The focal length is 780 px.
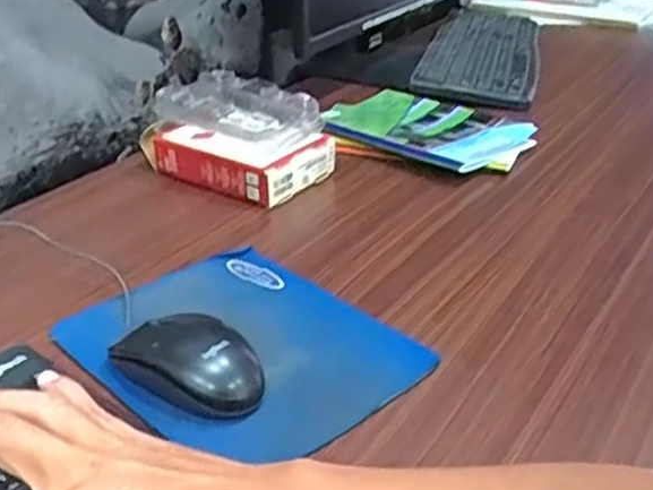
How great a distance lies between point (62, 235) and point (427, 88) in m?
0.477

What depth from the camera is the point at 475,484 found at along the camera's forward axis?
33.5cm

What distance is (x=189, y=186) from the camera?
74.4cm

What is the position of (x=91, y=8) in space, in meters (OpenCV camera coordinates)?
(-0.229, -0.230, 0.761)

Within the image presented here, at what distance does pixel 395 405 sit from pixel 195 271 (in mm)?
216

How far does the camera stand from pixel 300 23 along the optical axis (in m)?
0.883

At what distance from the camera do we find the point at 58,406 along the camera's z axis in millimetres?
356

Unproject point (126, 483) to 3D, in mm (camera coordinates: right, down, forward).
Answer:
(-85, 101, 324)

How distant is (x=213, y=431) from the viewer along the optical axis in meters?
0.447

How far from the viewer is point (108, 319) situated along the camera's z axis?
0.542m

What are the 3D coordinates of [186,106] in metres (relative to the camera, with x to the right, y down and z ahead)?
(-0.132, -0.130, 0.737)

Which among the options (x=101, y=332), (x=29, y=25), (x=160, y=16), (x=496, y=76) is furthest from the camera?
(x=496, y=76)

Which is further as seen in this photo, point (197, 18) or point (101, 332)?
point (197, 18)

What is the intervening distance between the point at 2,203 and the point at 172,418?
38.3 cm

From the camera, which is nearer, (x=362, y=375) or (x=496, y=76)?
(x=362, y=375)

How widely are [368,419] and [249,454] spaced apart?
0.071m

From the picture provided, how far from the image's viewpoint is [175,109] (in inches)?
29.12

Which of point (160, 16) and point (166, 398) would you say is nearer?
point (166, 398)

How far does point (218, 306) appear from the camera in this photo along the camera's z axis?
555mm

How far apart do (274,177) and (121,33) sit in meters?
0.254

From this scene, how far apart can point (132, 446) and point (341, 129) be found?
531 millimetres

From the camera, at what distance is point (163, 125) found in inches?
29.72

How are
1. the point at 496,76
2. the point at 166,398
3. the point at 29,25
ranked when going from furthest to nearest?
the point at 496,76 > the point at 29,25 > the point at 166,398
